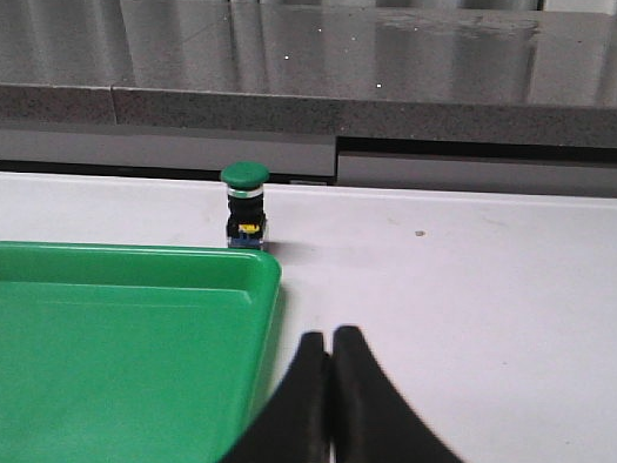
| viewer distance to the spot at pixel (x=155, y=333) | 0.40 meters |
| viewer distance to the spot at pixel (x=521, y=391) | 0.36 meters |
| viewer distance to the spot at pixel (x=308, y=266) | 0.48 meters |
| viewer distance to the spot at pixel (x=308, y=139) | 0.59 meters |
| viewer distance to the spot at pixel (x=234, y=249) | 0.44 meters |
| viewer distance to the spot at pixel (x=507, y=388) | 0.36 meters |
